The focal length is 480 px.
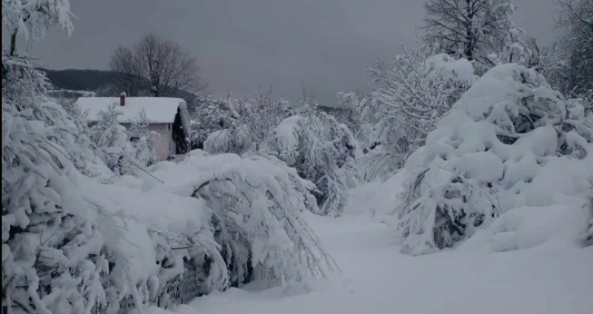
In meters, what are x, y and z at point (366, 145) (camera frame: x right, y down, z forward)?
(5.00, -0.83, 34.69)

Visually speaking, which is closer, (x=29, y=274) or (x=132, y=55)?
(x=29, y=274)

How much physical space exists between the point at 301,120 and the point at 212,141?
19.3 ft

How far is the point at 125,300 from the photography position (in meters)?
3.84

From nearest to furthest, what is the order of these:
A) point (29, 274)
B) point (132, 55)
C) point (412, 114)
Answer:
point (29, 274) → point (412, 114) → point (132, 55)

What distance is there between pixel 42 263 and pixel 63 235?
22 centimetres

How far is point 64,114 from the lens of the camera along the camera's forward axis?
4.94 metres

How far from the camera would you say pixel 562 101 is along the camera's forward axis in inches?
336

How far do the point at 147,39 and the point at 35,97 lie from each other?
112ft

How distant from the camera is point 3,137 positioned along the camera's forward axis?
287 centimetres

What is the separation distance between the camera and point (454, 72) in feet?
51.8

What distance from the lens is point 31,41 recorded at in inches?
206

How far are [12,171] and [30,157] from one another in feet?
0.47

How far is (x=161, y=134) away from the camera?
115 ft

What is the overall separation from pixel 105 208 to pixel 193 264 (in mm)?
1844

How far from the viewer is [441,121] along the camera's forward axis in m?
9.20

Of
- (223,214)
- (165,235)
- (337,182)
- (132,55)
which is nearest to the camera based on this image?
(165,235)

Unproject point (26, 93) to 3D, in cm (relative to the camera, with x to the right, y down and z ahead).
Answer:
(-217, -51, 388)

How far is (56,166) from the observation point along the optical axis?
10.4 feet

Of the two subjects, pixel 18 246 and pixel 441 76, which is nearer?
pixel 18 246

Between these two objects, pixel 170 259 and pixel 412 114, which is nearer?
pixel 170 259

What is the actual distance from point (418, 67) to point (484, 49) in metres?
5.08

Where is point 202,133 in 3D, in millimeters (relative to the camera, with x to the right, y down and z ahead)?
(-6003, -1468, 30719)
